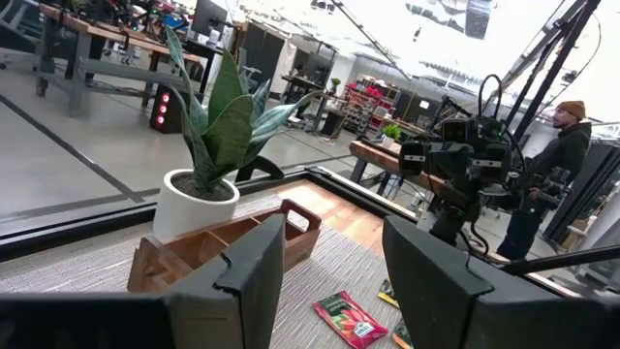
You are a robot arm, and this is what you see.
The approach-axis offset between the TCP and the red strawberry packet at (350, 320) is 7.1 inches.
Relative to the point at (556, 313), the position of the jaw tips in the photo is higher.
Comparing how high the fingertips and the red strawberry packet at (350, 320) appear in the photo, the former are higher.
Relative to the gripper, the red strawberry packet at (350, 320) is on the right.
